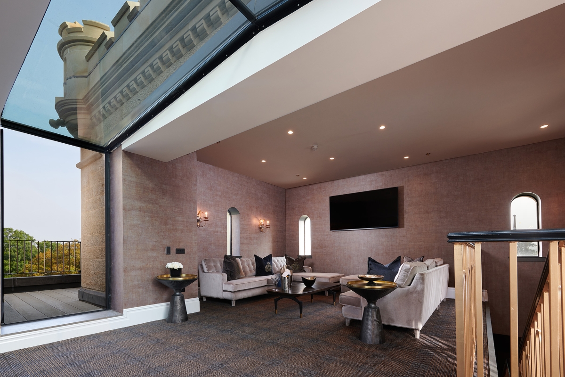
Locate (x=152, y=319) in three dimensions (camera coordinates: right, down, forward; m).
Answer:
(-1.89, 1.90, 4.55)

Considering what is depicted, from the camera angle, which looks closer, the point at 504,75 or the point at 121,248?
the point at 504,75

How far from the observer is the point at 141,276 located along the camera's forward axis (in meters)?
4.50

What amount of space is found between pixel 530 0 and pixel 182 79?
2.90 meters

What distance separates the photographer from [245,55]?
272cm

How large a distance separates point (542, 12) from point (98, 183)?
5.57 meters

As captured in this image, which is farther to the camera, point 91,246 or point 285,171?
point 285,171

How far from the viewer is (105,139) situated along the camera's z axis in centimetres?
446

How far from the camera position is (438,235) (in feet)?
23.2

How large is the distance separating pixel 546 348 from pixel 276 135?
4765 millimetres

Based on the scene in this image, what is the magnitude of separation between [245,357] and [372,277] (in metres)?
1.65

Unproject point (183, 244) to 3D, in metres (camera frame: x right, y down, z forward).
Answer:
(-1.63, 0.93, 5.15)

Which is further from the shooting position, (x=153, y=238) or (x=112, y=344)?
(x=153, y=238)

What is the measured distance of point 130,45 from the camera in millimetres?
2896

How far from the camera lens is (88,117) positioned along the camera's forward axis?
12.5ft

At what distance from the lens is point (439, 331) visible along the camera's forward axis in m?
3.91

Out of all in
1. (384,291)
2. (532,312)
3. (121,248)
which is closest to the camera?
(532,312)

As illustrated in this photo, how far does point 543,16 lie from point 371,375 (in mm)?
3409

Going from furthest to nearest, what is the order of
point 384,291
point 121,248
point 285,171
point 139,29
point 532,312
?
1. point 285,171
2. point 121,248
3. point 384,291
4. point 139,29
5. point 532,312

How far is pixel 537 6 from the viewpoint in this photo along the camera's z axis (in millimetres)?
1781

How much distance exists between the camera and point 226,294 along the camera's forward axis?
5641 mm

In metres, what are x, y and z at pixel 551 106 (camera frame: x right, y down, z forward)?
(3.86, -1.17, 4.48)

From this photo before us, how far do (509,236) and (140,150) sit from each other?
4.49 m
